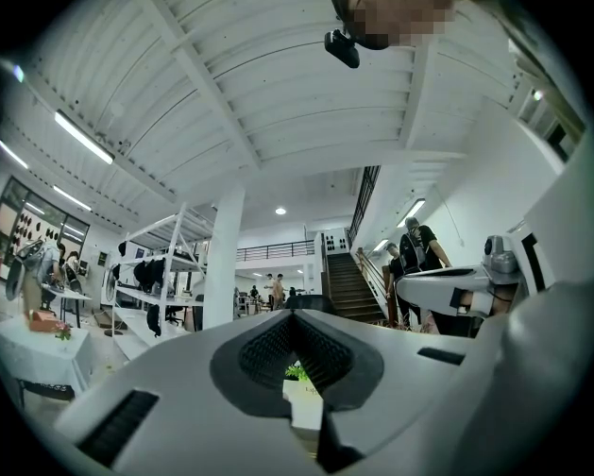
A string stretched from the surface at (179, 208) to the surface at (420, 198) would measure 15 feet.
The depth of the surface at (229, 280) is 5 feet.
Between the surface at (400, 169) and the surface at (420, 198), the greater distance from the camera belongs to the surface at (420, 198).
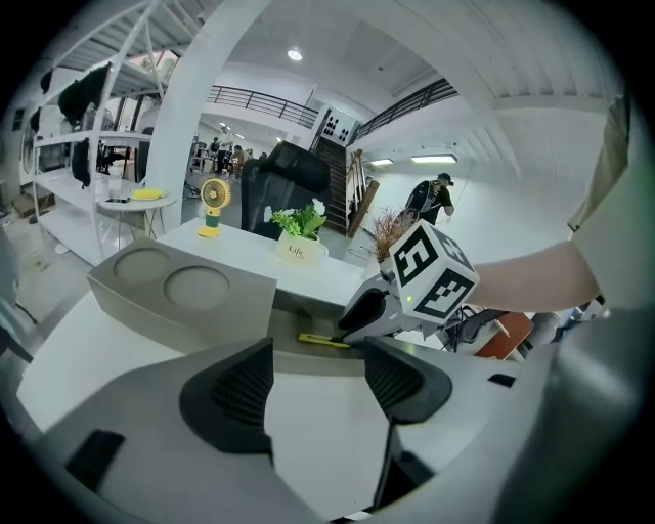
A string stretched from the surface at (357, 367) to the surface at (301, 202) would measure 3 feet.
Between the surface at (239, 305) and the knife @ (322, 341), the greater distance from the camera belongs to the knife @ (322, 341).
